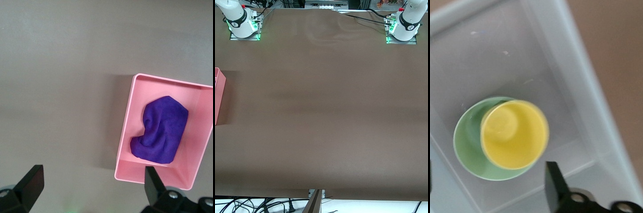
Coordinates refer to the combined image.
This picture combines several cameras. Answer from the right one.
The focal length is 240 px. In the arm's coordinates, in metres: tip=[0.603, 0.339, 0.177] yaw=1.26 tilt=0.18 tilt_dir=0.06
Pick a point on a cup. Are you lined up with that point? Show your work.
Cup: at (515, 133)
Going straight down, the gripper lands at: (487, 90)
Error right in the picture ≈ 0.035 m
Error up in the picture ≈ -0.055 m
Picture right, in the arm's axes = (cos(yaw), sin(yaw)) = (cos(1.26), sin(1.26)) = (0.306, 0.952)
Picture up, in the arm's axes = (-sin(yaw), cos(yaw)) = (-0.952, 0.306)
Move = error right · picture right + error up · picture up = 0.035 · (0.306, 0.952) + (-0.055) · (-0.952, 0.306) = (0.063, 0.016) m
New position = tip + move = (0.603, 0.339) + (0.063, 0.016) = (0.666, 0.355) m
Length of the move = √(0.063² + 0.016²) = 0.065 m
Lined up (within 0.02 m)? 0.065 ≥ 0.02, so no
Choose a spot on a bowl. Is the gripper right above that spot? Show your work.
Bowl: at (466, 144)
Going straight down, the gripper lands at: (487, 90)
Error right in the picture ≈ -0.034 m
Error up in the picture ≈ -0.072 m
Picture right, in the arm's axes = (cos(yaw), sin(yaw)) = (cos(1.26), sin(1.26)) = (0.306, 0.952)
Picture up, in the arm's axes = (-sin(yaw), cos(yaw)) = (-0.952, 0.306)
Move = error right · picture right + error up · picture up = -0.034 · (0.306, 0.952) + (-0.072) · (-0.952, 0.306) = (0.058, -0.054) m
New position = tip + move = (0.603, 0.339) + (0.058, -0.054) = (0.661, 0.285) m
Length of the move = √(0.058² + (-0.054)²) = 0.079 m
Lined up (within 0.02 m)? 0.079 ≥ 0.02, so no
